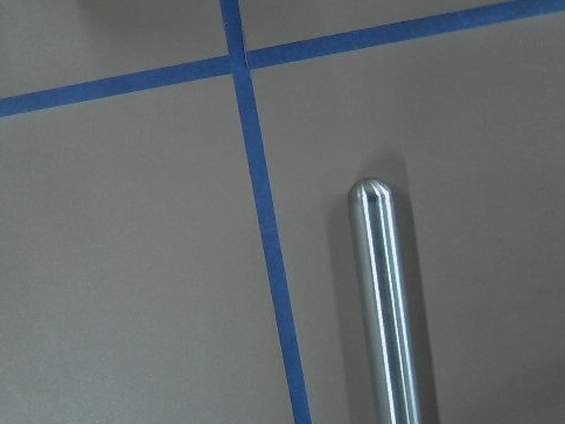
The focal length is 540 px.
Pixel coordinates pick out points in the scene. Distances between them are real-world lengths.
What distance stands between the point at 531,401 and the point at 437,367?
0.057 m

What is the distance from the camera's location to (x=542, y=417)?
314 millimetres

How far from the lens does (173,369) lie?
1.026 ft

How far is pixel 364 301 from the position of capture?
0.968 feet

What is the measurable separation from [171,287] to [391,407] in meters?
0.139

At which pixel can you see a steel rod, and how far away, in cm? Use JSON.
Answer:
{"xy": [388, 333], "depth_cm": 29.3}

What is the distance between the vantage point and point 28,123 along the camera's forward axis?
0.295 m

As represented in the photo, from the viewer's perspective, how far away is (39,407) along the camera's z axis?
31.6 centimetres

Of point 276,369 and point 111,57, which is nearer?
point 111,57

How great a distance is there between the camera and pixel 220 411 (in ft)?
1.036

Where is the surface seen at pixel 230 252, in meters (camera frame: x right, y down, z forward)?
(-0.029, 0.023, 0.304)

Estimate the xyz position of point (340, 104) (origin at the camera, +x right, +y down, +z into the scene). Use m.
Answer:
(0.031, -0.057, 0.293)

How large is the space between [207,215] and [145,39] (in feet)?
0.329

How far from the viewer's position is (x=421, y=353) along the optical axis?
0.310 meters

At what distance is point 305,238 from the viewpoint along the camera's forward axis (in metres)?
0.302

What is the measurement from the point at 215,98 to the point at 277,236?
0.271ft
